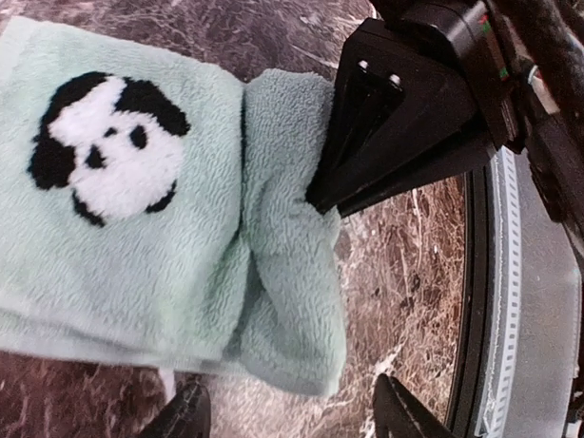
Q: does the point at (262, 372) exceed 30 centimeters in distance from the camera
True or false?
A: false
Q: does the point at (265, 37) exceed 30 centimeters in distance from the camera
True or false?
A: false
Q: does the point at (278, 216) exceed 20 centimeters in distance from the camera
True or false?
A: false
Q: does the point at (560, 280) exceed 20 centimeters in distance from the camera
True or false?
A: true
Q: does the point at (537, 370) exceed 66 centimeters in distance from the camera
True or false?
A: false
Q: does the point at (63, 358) exceed 4 centimeters in distance from the camera
True or false?
A: true
Q: What depth does the camera see the point at (26, 352) at?
A: The point at (26, 352) has a depth from the camera of 8.7 centimeters.
Q: how far apart the point at (262, 372) and the point at (63, 358)
A: The point at (262, 372) and the point at (63, 358) are 8.0 centimeters apart.
